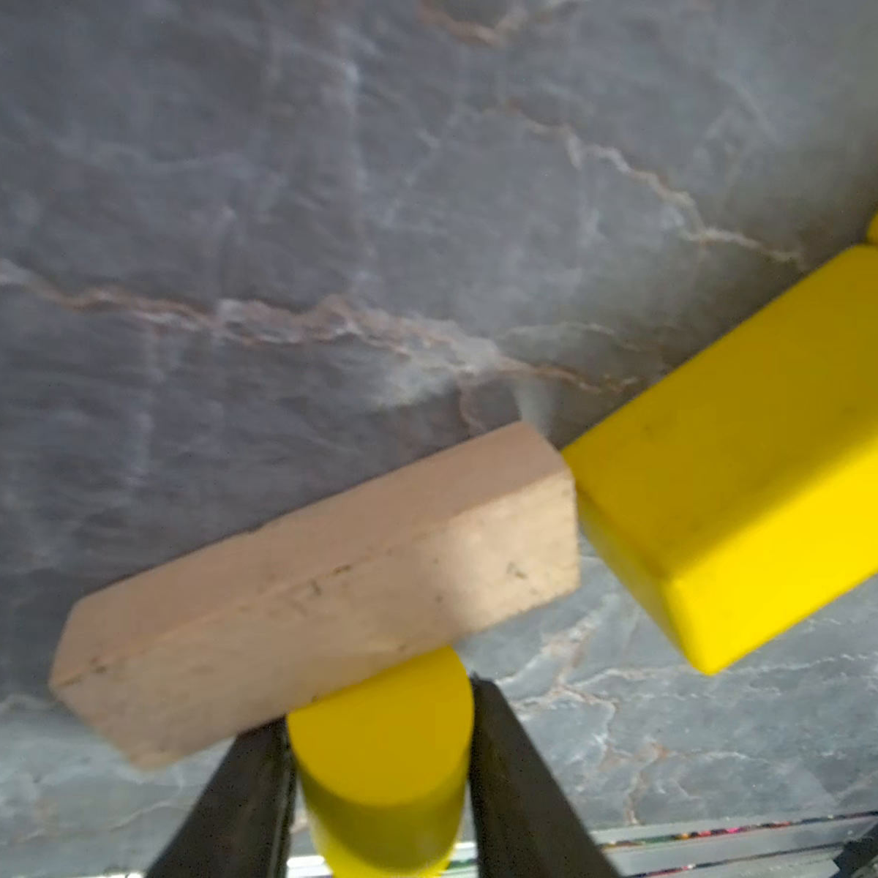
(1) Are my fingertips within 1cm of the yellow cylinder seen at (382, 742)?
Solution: nope
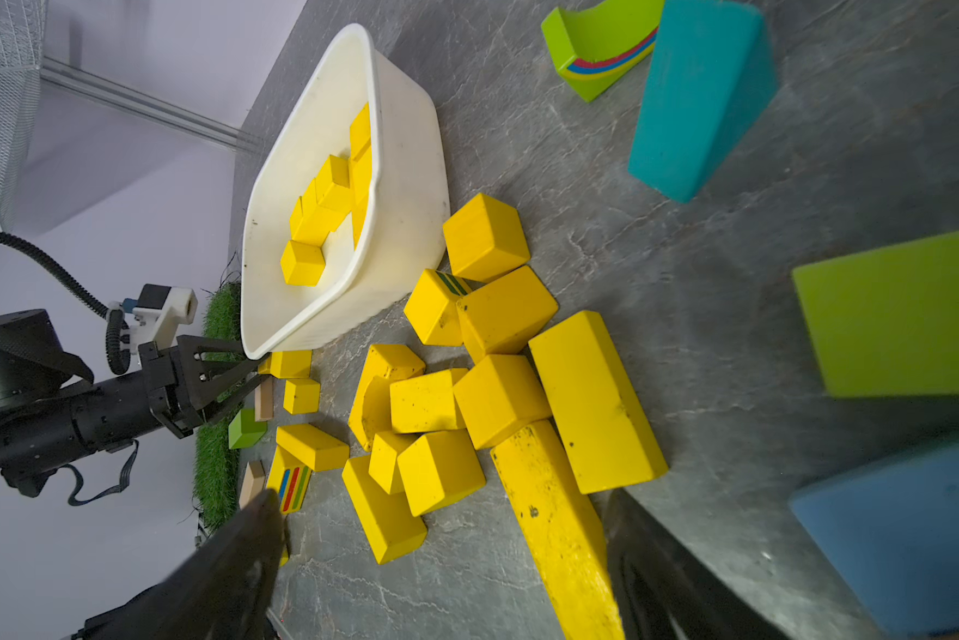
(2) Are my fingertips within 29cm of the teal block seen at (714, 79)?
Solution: yep
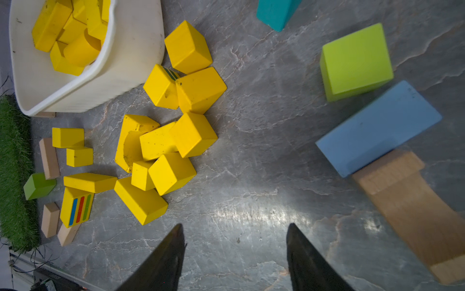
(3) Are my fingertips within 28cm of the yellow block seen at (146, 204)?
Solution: yep
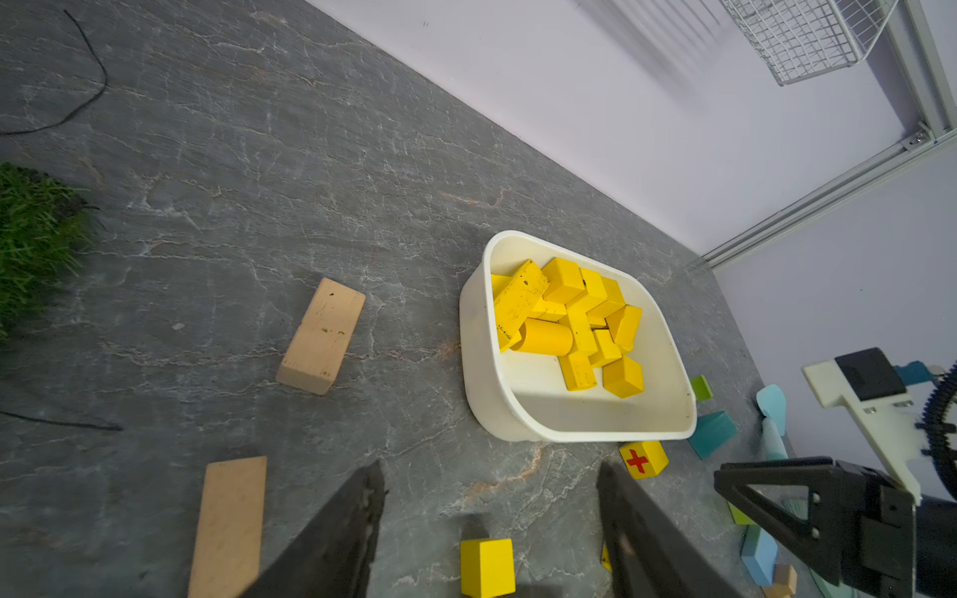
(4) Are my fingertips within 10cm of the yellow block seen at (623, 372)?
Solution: nope
